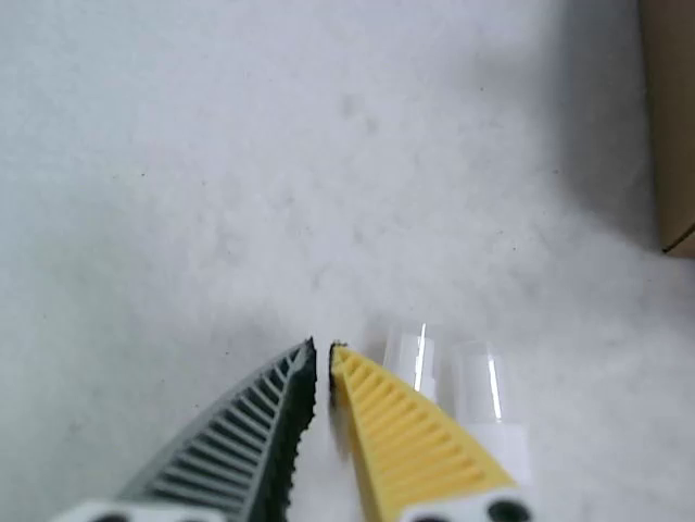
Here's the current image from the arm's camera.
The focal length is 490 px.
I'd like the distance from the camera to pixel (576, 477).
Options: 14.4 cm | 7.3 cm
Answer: 14.4 cm
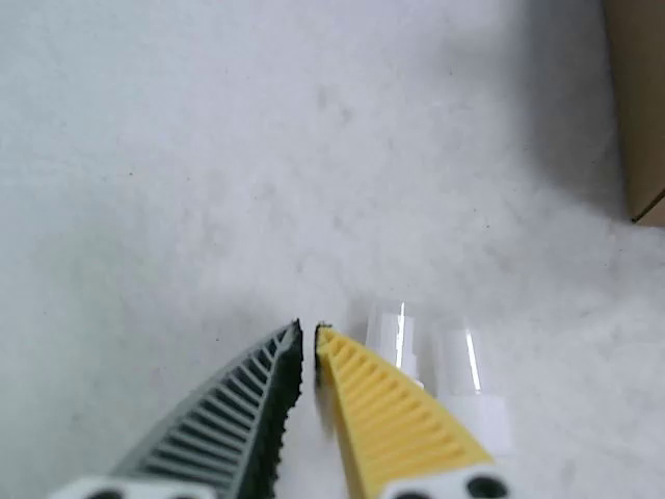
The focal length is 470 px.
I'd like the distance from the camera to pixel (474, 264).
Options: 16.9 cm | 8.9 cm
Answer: 16.9 cm
